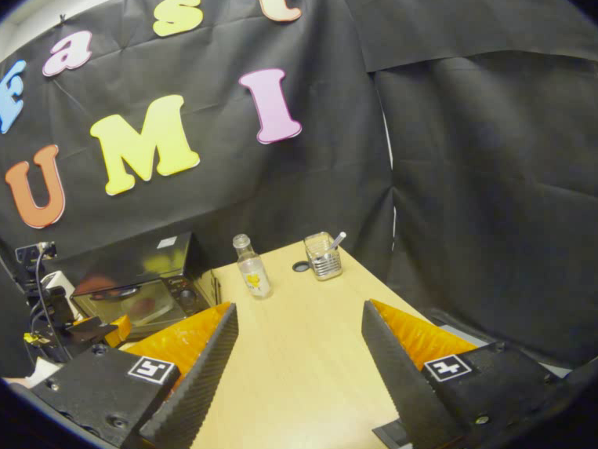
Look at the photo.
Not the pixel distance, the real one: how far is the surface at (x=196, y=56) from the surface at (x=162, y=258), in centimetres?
82.5

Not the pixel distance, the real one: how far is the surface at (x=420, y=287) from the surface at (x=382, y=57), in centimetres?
114.5

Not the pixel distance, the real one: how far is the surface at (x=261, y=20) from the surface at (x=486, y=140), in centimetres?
99.0

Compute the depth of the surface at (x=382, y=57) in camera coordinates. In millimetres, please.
754

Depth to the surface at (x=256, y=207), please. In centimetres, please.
90.4

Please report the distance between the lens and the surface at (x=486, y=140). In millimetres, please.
561

